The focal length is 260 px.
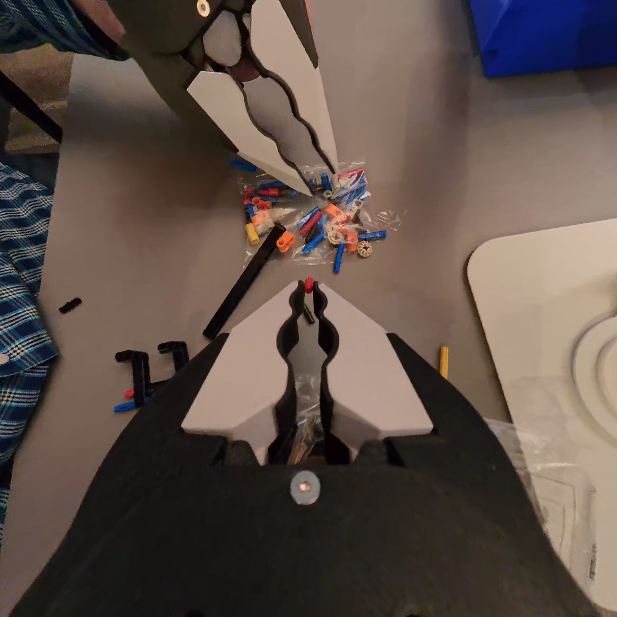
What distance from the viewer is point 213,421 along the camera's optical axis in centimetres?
6.5

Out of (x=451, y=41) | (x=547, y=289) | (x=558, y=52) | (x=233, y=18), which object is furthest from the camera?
(x=451, y=41)

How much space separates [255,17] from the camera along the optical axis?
0.137 m

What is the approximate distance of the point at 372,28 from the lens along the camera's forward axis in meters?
0.259

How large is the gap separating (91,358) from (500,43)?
0.405m

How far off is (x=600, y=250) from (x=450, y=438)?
23.0cm

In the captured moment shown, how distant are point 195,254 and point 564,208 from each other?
29.5 cm

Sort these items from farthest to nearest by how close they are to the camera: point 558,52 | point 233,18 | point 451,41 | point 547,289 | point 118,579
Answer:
point 451,41 > point 558,52 > point 547,289 > point 233,18 > point 118,579

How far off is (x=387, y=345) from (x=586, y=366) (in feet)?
0.564

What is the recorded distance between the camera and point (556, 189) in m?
0.204

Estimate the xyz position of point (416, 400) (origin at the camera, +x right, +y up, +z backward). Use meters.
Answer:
(0.030, -0.025, -0.071)

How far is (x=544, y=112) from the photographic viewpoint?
22.1 cm

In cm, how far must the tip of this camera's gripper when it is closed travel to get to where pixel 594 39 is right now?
30.1

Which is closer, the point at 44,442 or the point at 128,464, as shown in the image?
the point at 128,464

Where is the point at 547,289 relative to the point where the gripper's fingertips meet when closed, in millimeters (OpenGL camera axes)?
(170, -1, -32)

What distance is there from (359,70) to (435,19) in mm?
94

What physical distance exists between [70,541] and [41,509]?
0.720ft

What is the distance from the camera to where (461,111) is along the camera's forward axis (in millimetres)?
228

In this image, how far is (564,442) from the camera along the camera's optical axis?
0.161m

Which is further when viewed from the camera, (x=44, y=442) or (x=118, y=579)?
(x=44, y=442)

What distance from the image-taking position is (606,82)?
0.730ft

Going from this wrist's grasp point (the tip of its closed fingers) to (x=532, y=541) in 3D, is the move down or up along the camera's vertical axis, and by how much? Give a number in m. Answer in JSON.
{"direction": "down", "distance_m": 0.056}

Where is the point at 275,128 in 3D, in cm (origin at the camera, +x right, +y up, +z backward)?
(-3.1, 16.8, -24.1)

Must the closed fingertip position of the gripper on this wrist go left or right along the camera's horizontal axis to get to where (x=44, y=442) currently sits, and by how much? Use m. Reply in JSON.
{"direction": "left", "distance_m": 0.195}

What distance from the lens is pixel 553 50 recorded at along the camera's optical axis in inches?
8.28

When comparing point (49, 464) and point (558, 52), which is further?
point (558, 52)

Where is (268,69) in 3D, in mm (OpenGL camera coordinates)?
(-24, 140, -151)
